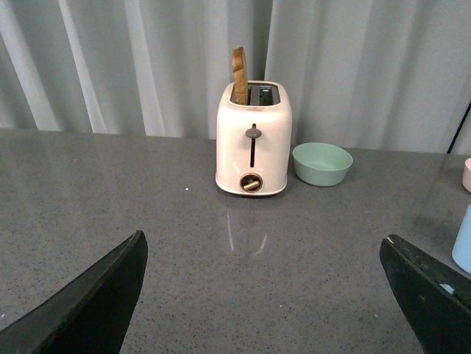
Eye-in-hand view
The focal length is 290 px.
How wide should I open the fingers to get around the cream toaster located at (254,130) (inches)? 4.9 in or so.
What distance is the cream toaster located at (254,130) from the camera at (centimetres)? The depth is 45.2 cm.
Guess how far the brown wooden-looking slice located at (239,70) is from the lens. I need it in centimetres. 50.4 cm, roughly.
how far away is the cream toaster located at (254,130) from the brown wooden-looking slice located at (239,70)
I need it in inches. ~5.0 in
